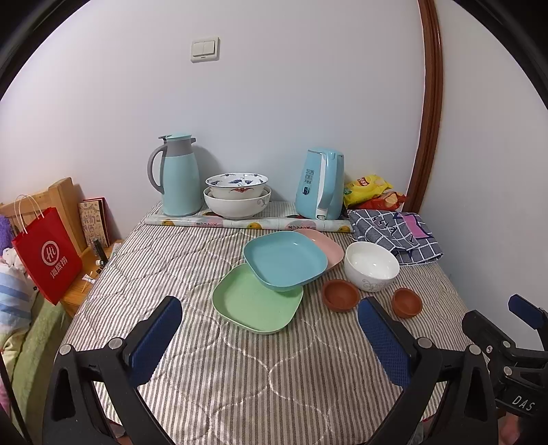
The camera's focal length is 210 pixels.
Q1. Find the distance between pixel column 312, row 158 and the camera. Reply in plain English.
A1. Relative to the camera, pixel column 312, row 158 sits at a depth of 21.5in.

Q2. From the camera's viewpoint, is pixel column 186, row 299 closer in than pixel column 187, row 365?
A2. no

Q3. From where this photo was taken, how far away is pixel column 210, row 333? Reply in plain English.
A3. The depth of pixel column 210, row 333 is 12.0in.

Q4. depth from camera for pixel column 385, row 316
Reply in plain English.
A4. Looking through the camera, pixel column 385, row 316 is about 3.3in away.

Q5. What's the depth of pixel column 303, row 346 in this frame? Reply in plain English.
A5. Along the camera's viewing axis, pixel column 303, row 346 is 11.6in out.

